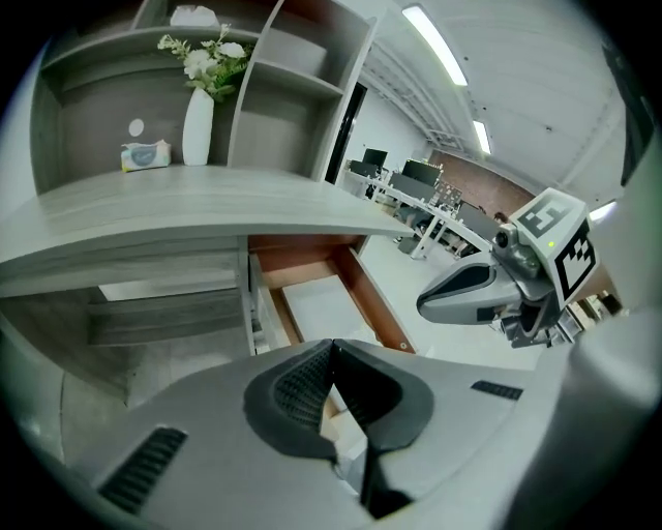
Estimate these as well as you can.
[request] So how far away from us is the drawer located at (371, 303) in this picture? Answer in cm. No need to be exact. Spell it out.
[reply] Twenty-eight centimetres.
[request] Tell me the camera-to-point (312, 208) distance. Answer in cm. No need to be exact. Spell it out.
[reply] Twenty centimetres.
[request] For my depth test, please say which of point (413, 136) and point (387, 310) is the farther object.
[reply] Point (413, 136).
